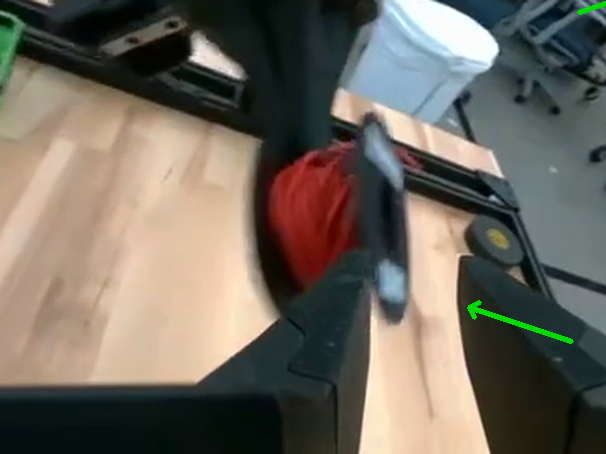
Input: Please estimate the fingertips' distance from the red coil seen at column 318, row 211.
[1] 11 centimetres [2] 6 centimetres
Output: 2
